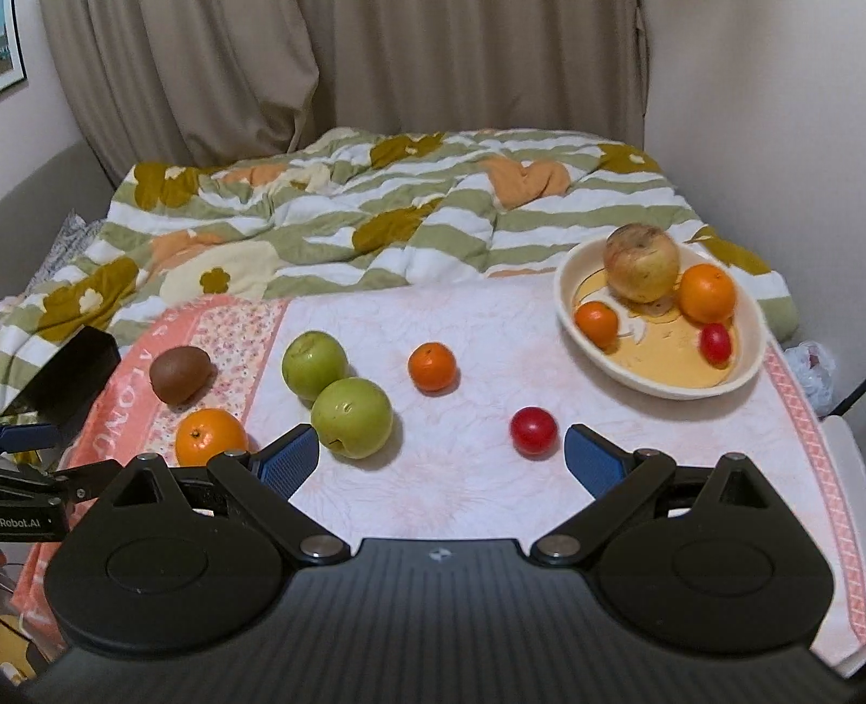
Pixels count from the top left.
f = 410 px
How much jaw opening does the red cherry tomato at (x=533, y=429) require?
(1) 1.2 inches
(2) 0.7 inches
(3) 0.5 inches
(4) 1.8 inches
1
Could you estimate how far the big orange at (x=209, y=431) is from the camera?
(1) 5.9 inches
(2) 15.1 inches
(3) 9.4 inches
(4) 24.2 inches
3
In this picture, how far from the camera is the large yellowish apple at (x=642, y=258)?
(1) 11.8 inches
(2) 7.0 inches
(3) 19.7 inches
1
In this picture, how far from the camera is the red cherry tomato at (x=533, y=429)?
(1) 9.7 inches
(2) 5.1 inches
1
